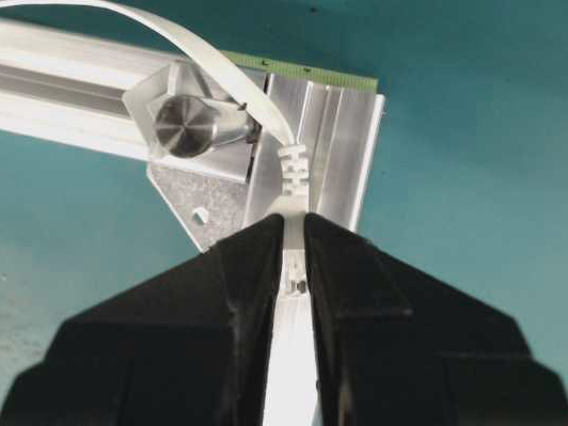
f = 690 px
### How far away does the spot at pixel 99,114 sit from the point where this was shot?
18.6 cm.

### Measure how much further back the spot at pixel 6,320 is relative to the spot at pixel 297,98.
5.3 cm.

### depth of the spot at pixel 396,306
9.1 cm.

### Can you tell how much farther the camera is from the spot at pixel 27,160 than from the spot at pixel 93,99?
3.4 cm.

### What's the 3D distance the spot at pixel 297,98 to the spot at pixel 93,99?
5.5 cm.

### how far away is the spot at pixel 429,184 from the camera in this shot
20.4 cm.

